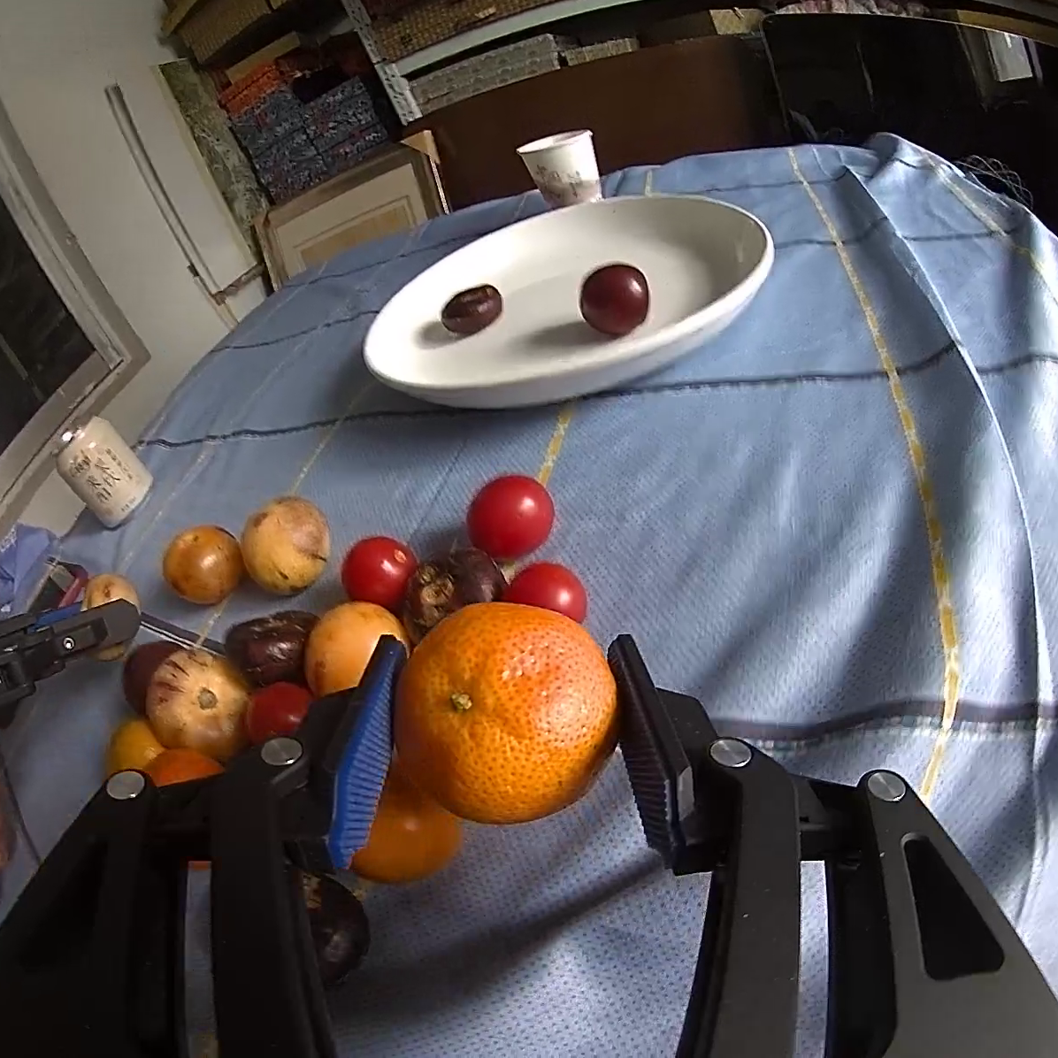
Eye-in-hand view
Does `assert z(the paper cup) <= z(the large orange near column 507, row 696)` pass, with z the distance along the camera's optical axis?
no
If the paper cup were put where the large orange near column 507, row 696 is and the large orange near column 507, row 696 where the paper cup is, would the large orange near column 507, row 696 be moving away from the camera?
yes
In a y-up frame laid over the photo, is the y component of the offset vector from the paper cup toward the large orange near column 507, row 696 positive or negative?
negative
Which vertical edge of the picture, left or right, is furthest from the white oval plate near column 704, row 256?
left
